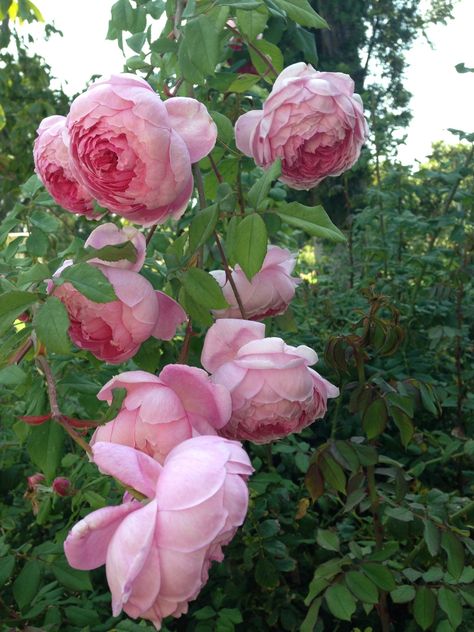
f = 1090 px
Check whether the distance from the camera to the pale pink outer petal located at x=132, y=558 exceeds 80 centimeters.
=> no
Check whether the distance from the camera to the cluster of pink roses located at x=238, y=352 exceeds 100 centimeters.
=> no
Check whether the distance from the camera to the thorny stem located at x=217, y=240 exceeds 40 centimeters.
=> yes
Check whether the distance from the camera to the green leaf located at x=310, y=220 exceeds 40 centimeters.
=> yes
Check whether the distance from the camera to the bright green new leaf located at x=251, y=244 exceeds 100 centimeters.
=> no
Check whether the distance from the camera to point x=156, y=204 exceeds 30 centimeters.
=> yes
